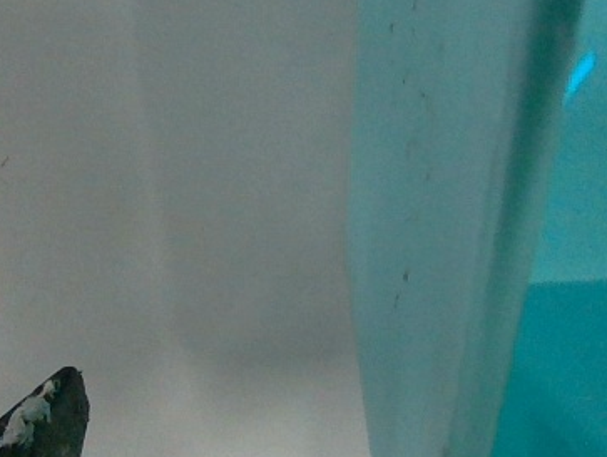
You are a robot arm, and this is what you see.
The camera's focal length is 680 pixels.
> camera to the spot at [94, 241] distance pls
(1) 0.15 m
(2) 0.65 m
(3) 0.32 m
1
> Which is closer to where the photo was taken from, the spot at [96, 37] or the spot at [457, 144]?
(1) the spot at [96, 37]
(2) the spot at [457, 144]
2
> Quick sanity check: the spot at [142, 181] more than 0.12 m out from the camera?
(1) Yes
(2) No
1
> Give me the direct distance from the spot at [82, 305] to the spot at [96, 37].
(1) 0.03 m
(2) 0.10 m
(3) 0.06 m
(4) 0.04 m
3
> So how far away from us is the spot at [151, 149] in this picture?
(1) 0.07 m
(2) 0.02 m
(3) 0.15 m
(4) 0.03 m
3
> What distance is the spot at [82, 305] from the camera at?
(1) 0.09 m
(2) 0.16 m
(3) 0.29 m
2
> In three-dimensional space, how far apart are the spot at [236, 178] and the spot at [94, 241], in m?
0.04 m
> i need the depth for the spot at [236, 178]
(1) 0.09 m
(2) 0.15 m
2
